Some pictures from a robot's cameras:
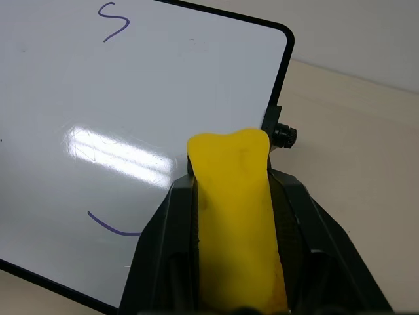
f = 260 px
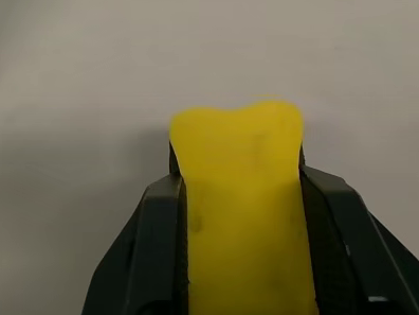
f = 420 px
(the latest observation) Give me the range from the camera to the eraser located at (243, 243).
Estimated at 85 mm.
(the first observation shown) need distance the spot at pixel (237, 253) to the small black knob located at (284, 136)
About 67 mm.
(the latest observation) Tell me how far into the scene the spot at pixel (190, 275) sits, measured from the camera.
81 mm from the camera.
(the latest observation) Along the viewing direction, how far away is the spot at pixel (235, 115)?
Roughly 100 mm.
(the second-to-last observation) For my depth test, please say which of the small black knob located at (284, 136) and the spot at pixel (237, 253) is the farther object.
My answer is the small black knob located at (284, 136).
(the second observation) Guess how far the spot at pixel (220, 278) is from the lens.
About 81 mm from the camera.
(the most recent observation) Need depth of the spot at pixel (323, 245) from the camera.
That's 77 mm.
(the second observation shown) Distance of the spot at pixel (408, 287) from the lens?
64 mm from the camera.
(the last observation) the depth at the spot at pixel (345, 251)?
The spot at pixel (345, 251) sits about 67 mm away.
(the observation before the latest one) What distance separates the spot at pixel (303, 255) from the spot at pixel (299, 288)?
I'd say 10 mm.
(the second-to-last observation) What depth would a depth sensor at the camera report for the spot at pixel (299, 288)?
67 mm.
